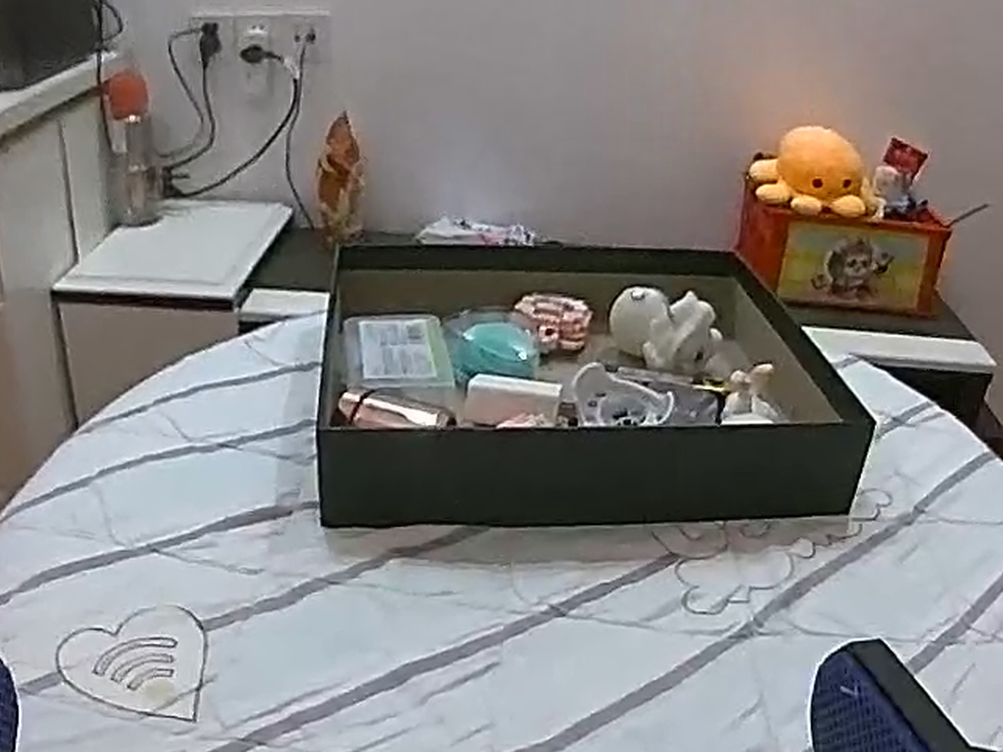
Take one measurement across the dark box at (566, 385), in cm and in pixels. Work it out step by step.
Actual size ≈ 29.1 cm
Endpoints: (321, 385), (844, 385)
Apparent size = 844 - 321 = 523 px
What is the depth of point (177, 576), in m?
0.418
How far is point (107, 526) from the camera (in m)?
0.446
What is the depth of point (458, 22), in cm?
154.7
